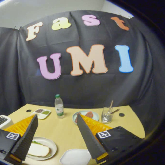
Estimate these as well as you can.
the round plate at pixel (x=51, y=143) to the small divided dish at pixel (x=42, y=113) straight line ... 36 centimetres
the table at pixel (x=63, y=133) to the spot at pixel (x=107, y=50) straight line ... 83 centimetres
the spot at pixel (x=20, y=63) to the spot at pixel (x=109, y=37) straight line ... 109 centimetres
